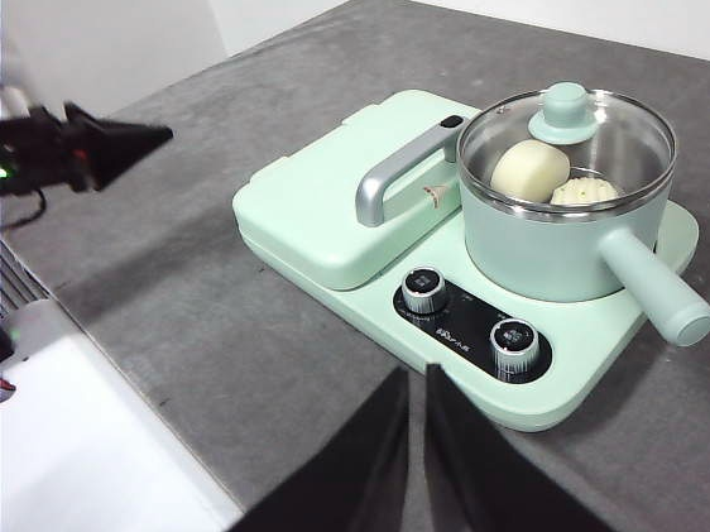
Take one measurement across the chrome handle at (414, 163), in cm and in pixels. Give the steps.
True span ~ 12.5 cm
Opposite edges: (356, 213), (463, 121)
Span in the image = sqrt((463 - 356)**2 + (213 - 121)**2) = 141 px
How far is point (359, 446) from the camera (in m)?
0.087
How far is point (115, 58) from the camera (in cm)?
145.7
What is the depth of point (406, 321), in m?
0.428
